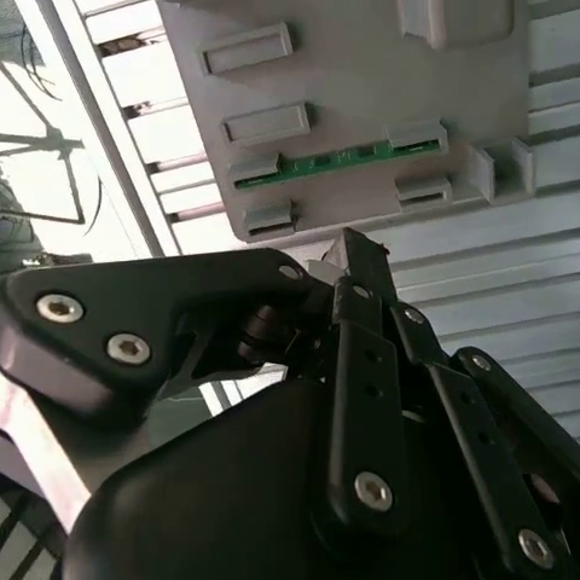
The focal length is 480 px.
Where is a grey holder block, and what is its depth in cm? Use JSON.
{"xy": [268, 42], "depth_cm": 28.5}
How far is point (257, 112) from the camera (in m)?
0.31
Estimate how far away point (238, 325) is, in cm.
11.1
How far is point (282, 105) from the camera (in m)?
0.31
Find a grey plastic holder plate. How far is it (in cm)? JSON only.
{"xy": [293, 79], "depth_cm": 30.4}
